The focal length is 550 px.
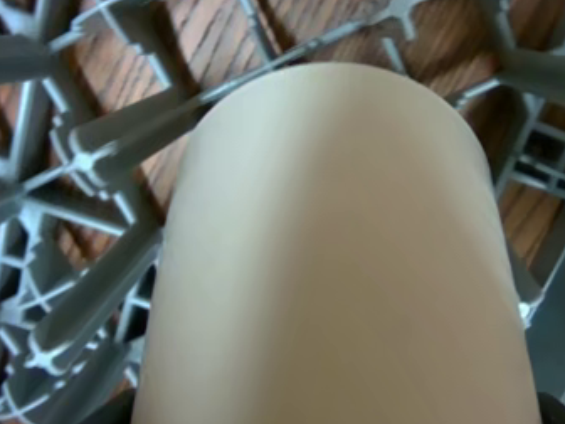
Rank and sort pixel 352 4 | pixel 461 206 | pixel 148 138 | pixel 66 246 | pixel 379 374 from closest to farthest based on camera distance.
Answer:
pixel 379 374, pixel 461 206, pixel 148 138, pixel 352 4, pixel 66 246

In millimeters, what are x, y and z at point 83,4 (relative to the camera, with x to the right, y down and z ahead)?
(-68, -72, 196)

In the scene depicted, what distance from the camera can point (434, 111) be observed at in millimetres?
96

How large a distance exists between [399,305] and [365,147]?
0.027 meters

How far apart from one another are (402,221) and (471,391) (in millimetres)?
25

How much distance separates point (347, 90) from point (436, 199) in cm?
2.4

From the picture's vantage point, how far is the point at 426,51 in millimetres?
193

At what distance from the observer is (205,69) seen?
20.3 centimetres

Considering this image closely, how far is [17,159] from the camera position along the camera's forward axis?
207 mm

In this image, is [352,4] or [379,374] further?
[352,4]

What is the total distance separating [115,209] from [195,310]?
5.91 inches

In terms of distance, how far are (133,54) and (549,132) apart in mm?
152

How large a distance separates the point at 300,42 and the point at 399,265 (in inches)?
5.53

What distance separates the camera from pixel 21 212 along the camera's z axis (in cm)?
21.3

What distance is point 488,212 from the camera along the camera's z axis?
9.2 cm

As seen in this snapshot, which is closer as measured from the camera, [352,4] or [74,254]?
[352,4]

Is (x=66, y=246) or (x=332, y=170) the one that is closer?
(x=332, y=170)

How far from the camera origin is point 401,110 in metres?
0.092

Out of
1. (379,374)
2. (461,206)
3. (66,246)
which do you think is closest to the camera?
(379,374)

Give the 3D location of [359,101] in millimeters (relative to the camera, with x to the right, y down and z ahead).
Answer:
(13, -18, 91)

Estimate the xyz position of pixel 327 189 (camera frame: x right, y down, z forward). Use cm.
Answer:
(0.7, -0.3, 8.0)

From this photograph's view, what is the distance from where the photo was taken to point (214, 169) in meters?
0.090

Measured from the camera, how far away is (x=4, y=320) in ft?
0.747
